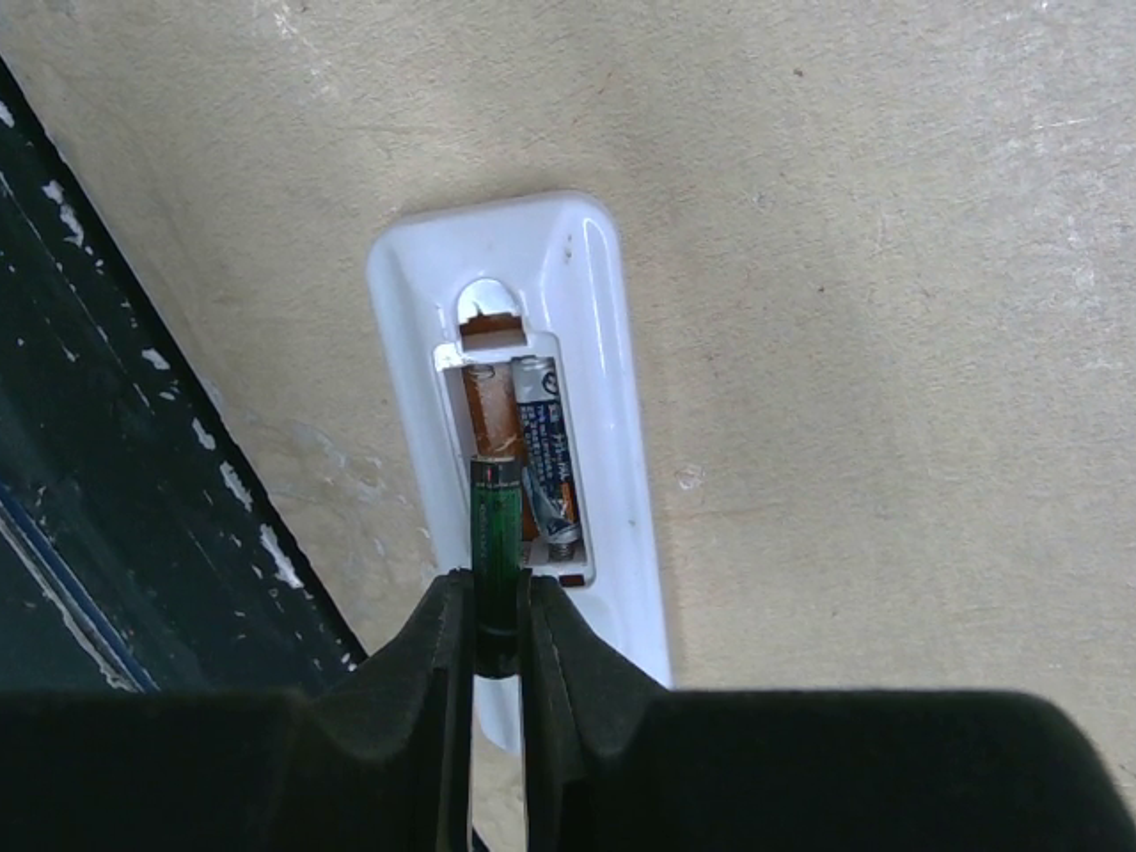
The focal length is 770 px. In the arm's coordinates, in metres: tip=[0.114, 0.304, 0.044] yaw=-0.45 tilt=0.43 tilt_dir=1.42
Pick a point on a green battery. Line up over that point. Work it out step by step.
Green battery: at (497, 568)
Going straight down, the gripper lands at: (499, 572)
Offset right in the picture ~ 0.001 m
Offset up in the picture ~ 0.008 m
Picture right, in the arm's axes = (cos(yaw), sin(yaw)) = (cos(-0.45), sin(-0.45)) = (0.900, -0.435)
Picture up, in the arm's axes = (-sin(yaw), cos(yaw)) = (0.435, 0.900)
Move = offset right * picture right + offset up * picture up = 0.001 * (0.900, -0.435) + 0.008 * (0.435, 0.900) = (0.004, 0.007) m
Goal = tip + move = (0.114, 0.304) + (0.004, 0.007) = (0.118, 0.311) m
Distance to move = sqrt(0.004**2 + 0.007**2) = 0.008 m
Lined up to begin with (within 0.02 m)? 0.008 < 0.02, so yes
